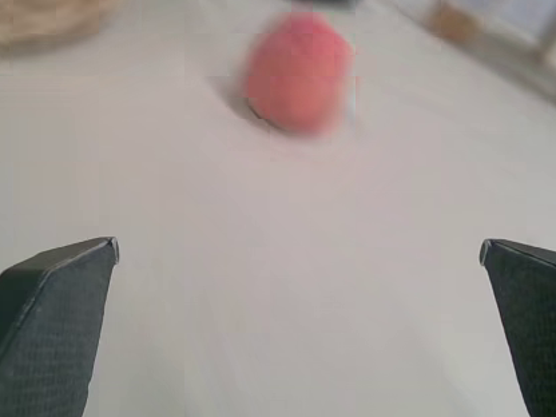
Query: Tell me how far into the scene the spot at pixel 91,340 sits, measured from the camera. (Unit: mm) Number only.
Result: 89
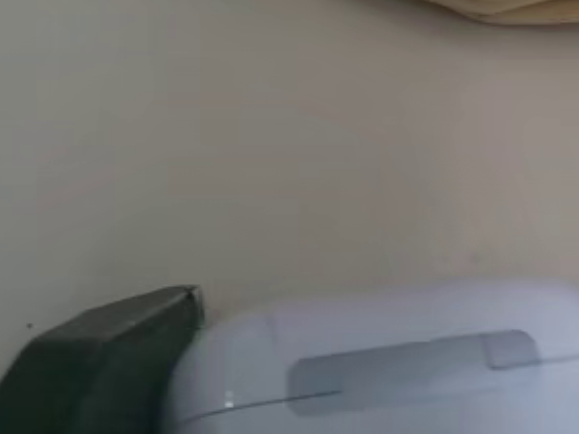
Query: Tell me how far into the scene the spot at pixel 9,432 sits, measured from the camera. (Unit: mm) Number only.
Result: 66
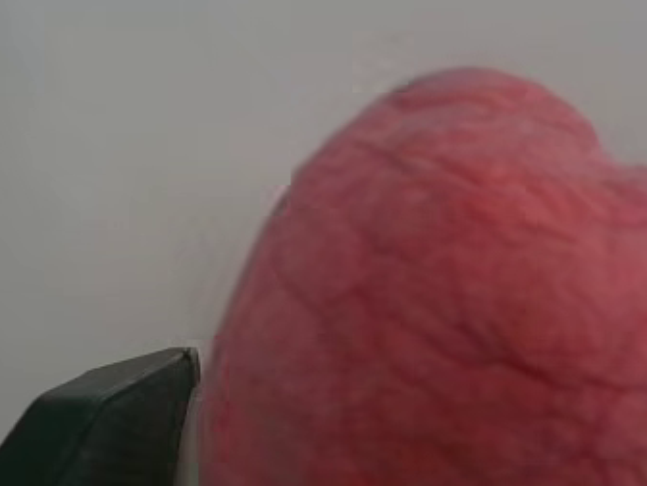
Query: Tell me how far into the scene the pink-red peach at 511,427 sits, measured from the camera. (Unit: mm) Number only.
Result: 54
